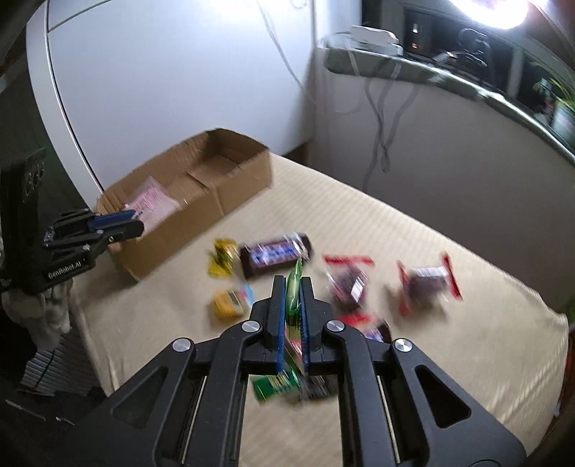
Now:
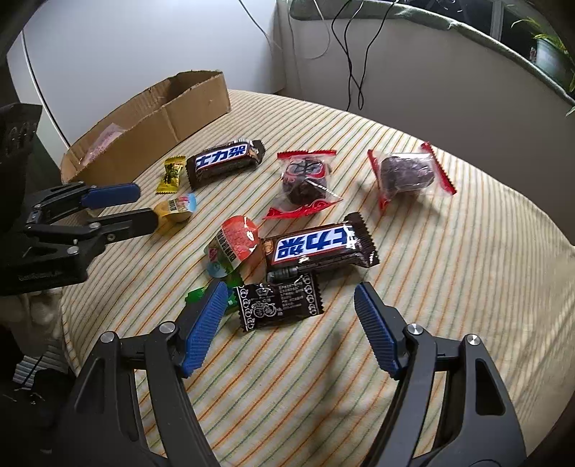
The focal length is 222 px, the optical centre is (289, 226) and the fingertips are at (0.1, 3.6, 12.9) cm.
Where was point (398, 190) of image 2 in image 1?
[417, 298]
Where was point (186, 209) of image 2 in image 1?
[247, 306]
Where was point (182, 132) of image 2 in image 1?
[227, 207]
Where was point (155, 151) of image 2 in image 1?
[202, 225]
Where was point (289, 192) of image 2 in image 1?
[337, 303]
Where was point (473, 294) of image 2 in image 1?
[458, 375]
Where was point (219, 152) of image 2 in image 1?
[273, 250]
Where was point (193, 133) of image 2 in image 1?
[237, 206]
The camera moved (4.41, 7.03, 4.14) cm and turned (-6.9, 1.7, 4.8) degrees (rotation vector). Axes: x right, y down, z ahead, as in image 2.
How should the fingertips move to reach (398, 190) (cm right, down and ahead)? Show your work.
In image 1: (417, 298)
Lens distortion: too large to triangulate
Estimated depth ≈ 15.7 cm
Right of the camera ≈ 8.5 cm
Down from the camera ≈ -2.9 cm
Offset = (right, down, depth) − fingertips = (8.5, -2.9, 15.7) − (0.1, 3.6, 12.9) = (8.4, -6.5, 2.8) cm
Between the fingers? no
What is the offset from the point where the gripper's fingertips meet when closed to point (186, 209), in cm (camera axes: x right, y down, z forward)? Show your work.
In image 1: (247, 306)
Lens distortion: too large to triangulate
Estimated depth ≈ 16.7 cm
Right of the camera ≈ -8.4 cm
Down from the camera ≈ -1.4 cm
Offset = (right, down, depth) − fingertips = (-8.4, -1.4, 16.7) − (0.1, 3.6, 12.9) = (-8.5, -5.0, 3.8) cm
Between the fingers? no
